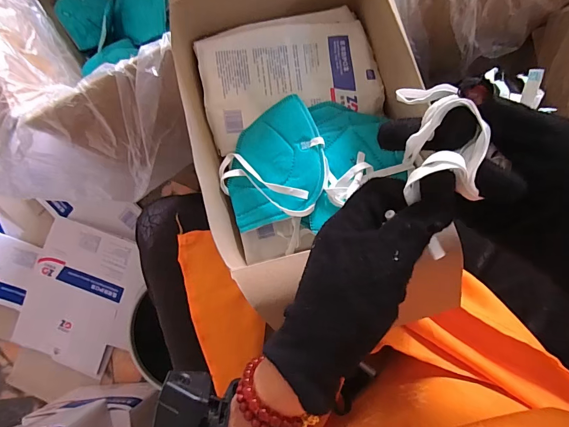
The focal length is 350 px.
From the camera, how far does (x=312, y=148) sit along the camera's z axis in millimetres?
334

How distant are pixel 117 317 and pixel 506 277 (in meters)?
0.909

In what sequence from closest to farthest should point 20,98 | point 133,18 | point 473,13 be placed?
point 473,13 < point 20,98 < point 133,18

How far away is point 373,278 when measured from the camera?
7.76 inches

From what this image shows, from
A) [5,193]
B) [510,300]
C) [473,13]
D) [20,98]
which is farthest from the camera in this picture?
[5,193]

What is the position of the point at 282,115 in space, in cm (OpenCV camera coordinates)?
(-0.2, -9.9, 35.5)

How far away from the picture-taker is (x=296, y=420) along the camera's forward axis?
21.7 cm

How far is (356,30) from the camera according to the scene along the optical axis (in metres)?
0.374

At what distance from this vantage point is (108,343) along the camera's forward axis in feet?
3.111

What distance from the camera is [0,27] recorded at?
490 millimetres

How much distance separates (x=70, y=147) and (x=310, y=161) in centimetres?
34.3

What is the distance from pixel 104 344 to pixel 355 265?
3.162 feet

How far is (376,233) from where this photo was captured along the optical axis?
21.1cm

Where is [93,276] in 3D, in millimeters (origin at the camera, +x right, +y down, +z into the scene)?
(-503, 167, 946)

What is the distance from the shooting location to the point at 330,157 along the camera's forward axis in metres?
0.346

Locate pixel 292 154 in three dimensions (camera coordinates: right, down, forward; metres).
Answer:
(0.008, -0.058, 0.341)

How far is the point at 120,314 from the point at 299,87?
2.690 feet

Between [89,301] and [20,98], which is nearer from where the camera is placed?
[20,98]

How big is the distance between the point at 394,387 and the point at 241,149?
0.912 ft

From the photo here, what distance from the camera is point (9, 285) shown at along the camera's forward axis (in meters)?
0.958

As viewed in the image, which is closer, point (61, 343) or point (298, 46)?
point (298, 46)

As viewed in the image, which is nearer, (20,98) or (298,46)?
(298,46)

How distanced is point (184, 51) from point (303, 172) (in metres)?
0.172
